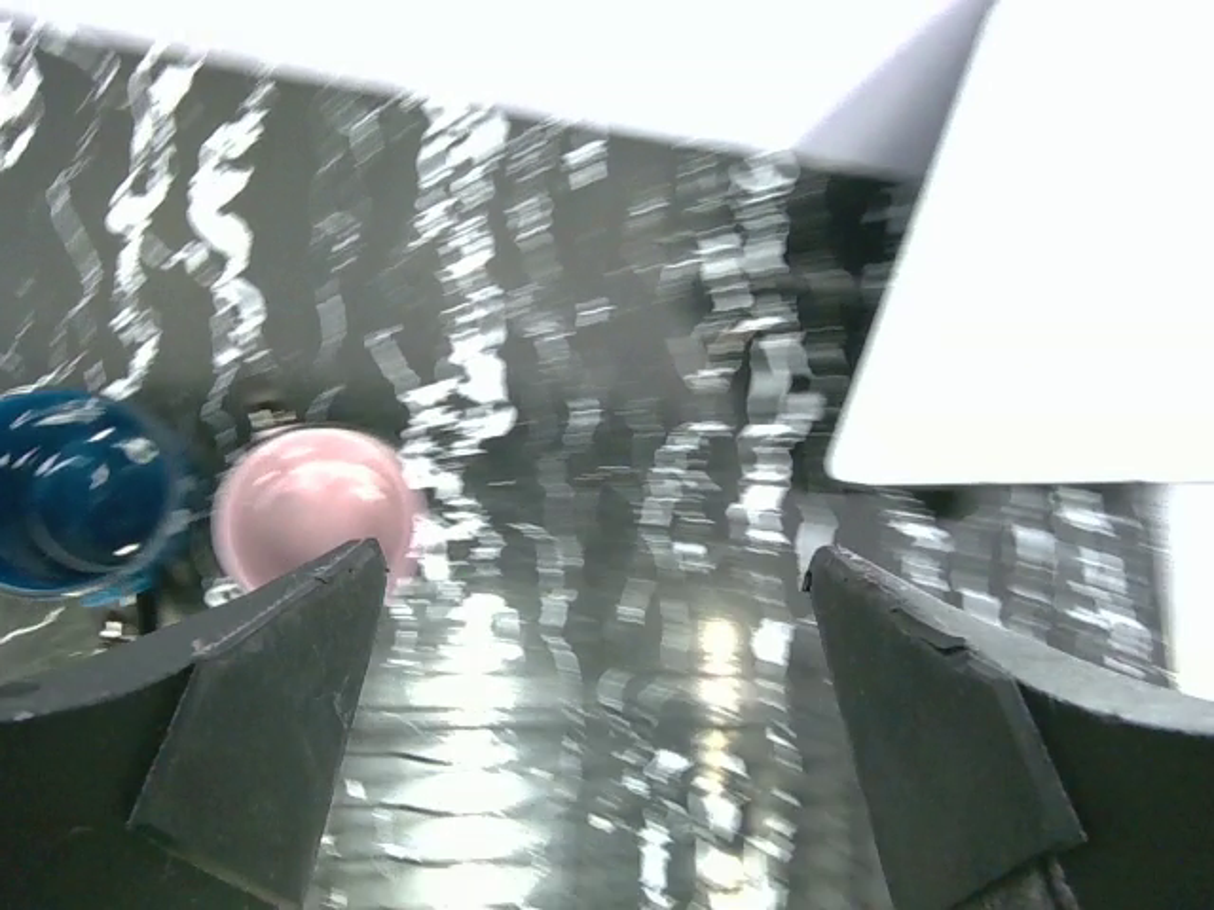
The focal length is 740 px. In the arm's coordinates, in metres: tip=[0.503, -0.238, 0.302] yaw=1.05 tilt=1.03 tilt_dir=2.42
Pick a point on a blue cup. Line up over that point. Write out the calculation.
Blue cup: at (76, 493)
Spot straight below the gripper: (441, 557)
Error right in the image ≈ -0.178 m
Error up in the image ≈ 0.028 m
Image right, in the arm's axes = (cos(yaw), sin(yaw)) = (cos(1.05), sin(1.05)) = (0.498, 0.867)
Image up, in the arm's axes = (-sin(yaw), cos(yaw)) = (-0.867, 0.498)
Move = error right × image right + error up × image up = -0.178 × (0.498, 0.867) + 0.028 × (-0.867, 0.498) = (-0.113, -0.140) m
Goal = tip + move = (0.503, -0.238) + (-0.113, -0.140) = (0.390, -0.378) m
Length of the move = √((-0.113)² + (-0.140)²) = 0.180 m
Already lined up (within 0.02 m)? 0.180 ≥ 0.02, so no
